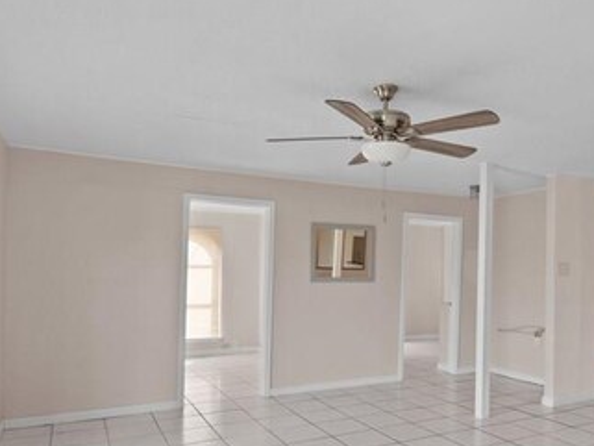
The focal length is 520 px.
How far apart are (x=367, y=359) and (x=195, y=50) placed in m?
4.43

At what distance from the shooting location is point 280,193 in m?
5.87

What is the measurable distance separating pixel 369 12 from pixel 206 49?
34.7 inches

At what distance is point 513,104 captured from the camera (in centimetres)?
308

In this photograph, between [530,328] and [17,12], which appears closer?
[17,12]

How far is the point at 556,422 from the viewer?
4.29m

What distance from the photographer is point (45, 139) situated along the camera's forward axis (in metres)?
4.70

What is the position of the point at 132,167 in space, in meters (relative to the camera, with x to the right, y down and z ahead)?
(-1.50, -0.50, 5.31)

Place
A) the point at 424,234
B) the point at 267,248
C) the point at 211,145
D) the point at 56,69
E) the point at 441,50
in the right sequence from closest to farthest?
the point at 441,50 → the point at 56,69 → the point at 211,145 → the point at 267,248 → the point at 424,234

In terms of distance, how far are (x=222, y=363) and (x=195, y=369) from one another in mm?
551

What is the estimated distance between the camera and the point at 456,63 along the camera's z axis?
8.32ft

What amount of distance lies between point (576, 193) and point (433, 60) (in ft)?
11.4

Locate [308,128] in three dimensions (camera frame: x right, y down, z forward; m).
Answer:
(0.12, -0.68, 3.91)

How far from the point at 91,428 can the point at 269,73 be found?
11.6 ft

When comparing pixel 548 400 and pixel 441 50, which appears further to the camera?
pixel 548 400

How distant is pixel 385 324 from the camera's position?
6235 mm

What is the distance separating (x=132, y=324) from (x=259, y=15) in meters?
3.71

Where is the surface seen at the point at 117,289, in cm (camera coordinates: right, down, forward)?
(-162, 65, 516)

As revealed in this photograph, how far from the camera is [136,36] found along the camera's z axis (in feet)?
8.49

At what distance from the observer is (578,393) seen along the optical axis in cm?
493

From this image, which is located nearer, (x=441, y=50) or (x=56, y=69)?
(x=441, y=50)

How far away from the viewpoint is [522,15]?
6.72ft

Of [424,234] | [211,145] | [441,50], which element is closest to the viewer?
[441,50]
